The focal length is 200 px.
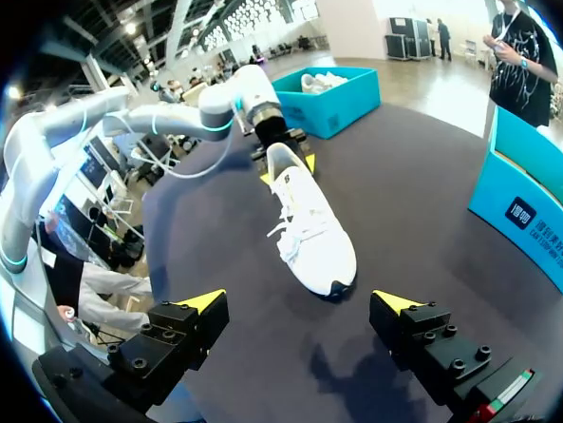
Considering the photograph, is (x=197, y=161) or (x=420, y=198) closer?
(x=420, y=198)

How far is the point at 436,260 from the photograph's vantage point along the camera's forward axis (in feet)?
0.801

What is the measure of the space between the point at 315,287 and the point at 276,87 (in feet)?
2.569

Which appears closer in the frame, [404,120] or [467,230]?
[467,230]

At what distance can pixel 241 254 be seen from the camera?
395mm

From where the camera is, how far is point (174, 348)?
50 millimetres

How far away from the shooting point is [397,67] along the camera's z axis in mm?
3092

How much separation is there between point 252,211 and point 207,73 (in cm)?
761.4

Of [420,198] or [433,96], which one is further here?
[433,96]

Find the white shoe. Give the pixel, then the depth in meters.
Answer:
(309, 224), 0.279 meters

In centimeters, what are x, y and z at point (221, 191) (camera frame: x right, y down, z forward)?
(-17.3, -5.8, 56.0)

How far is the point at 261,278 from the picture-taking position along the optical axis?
345 millimetres

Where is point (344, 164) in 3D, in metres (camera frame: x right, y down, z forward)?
(0.147, -0.112, 0.450)

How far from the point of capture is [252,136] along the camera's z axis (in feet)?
2.358

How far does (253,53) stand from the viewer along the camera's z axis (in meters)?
5.646

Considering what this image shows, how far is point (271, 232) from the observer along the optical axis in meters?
0.393

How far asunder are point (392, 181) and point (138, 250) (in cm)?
253.3

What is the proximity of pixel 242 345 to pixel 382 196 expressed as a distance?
379 mm
